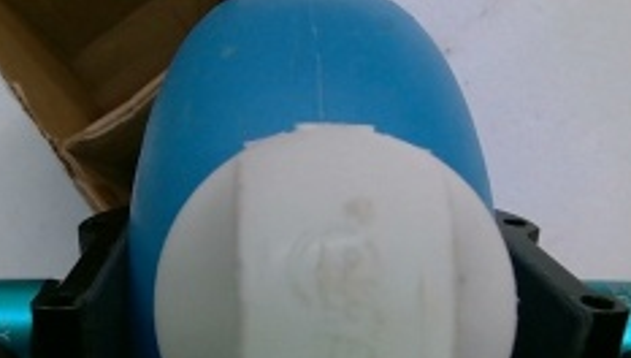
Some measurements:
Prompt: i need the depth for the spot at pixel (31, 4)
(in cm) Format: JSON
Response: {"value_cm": 28.4}

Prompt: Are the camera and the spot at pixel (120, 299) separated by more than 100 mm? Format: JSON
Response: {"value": false}

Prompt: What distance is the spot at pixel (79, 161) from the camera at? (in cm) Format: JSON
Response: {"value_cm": 19.3}

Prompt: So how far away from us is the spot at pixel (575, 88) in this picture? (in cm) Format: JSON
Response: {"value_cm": 37.6}

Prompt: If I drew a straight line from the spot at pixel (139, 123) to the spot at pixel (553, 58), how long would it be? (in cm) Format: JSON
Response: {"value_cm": 27.1}

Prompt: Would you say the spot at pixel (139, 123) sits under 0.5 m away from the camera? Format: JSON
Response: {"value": true}

